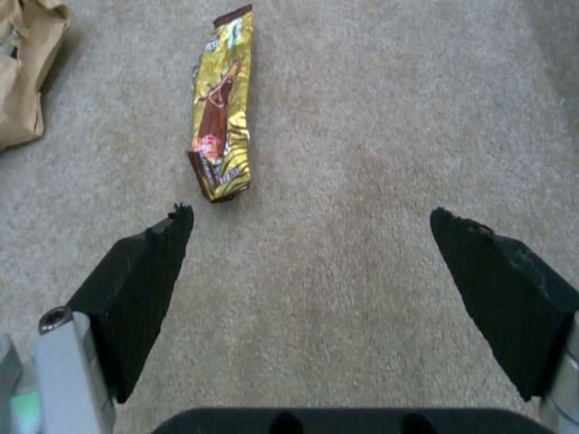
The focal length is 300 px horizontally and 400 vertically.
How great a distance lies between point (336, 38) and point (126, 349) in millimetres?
350

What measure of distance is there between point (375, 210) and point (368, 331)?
0.08m

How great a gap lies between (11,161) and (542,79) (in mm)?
555

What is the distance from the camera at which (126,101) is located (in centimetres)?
31.5

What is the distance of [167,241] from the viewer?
101mm

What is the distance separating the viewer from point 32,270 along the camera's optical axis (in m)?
0.24

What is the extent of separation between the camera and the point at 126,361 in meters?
0.08

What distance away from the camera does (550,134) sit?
0.29m

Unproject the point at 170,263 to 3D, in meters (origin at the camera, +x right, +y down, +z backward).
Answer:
(-0.042, 0.012, -0.102)

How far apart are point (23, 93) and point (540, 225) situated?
1.617ft

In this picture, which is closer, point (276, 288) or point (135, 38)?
point (276, 288)

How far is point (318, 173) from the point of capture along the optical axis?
0.900 feet

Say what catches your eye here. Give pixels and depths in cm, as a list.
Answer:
- gold wrapper (221, 105): 28.2 cm

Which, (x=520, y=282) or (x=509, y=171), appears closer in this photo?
(x=520, y=282)

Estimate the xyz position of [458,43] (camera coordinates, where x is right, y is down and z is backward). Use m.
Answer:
(0.199, -0.157, -0.349)

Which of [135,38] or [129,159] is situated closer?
[129,159]

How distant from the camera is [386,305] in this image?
22.5 cm

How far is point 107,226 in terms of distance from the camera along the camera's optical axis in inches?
10.00
